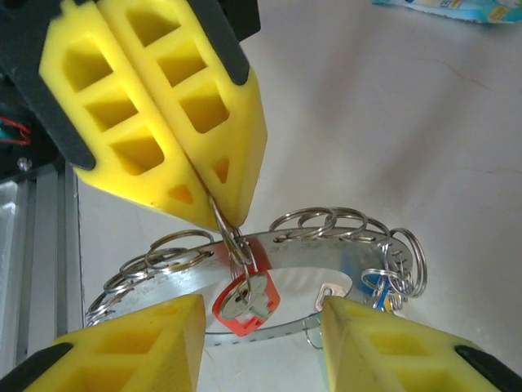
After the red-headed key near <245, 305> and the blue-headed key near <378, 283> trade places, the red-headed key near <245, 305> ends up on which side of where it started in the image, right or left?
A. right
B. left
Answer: A
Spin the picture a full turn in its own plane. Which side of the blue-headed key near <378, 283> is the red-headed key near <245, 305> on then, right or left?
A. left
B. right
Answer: A
